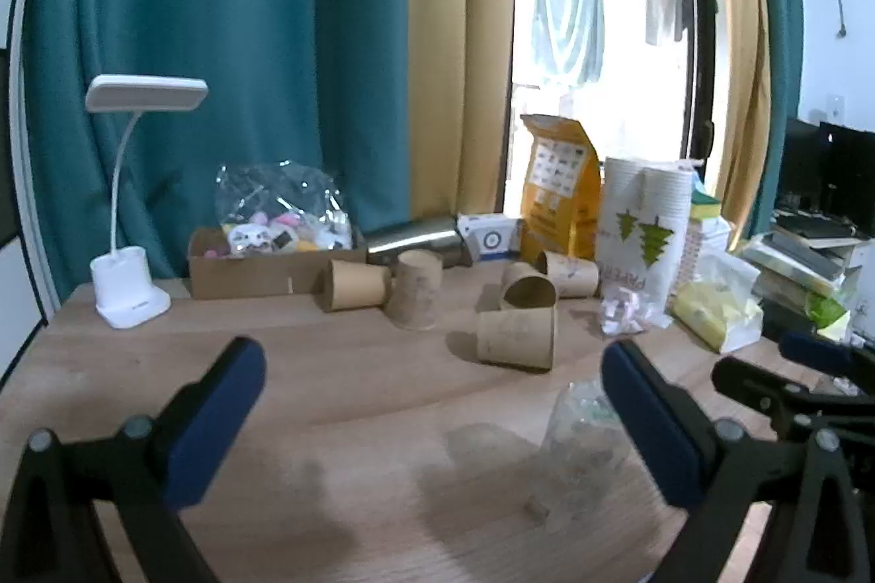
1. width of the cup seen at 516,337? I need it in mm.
86 mm
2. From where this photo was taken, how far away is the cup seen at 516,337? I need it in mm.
422 mm
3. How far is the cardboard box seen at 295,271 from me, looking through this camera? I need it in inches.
21.6 in
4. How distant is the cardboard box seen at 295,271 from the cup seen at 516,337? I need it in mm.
316 mm
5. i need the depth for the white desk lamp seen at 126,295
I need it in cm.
43.4 cm
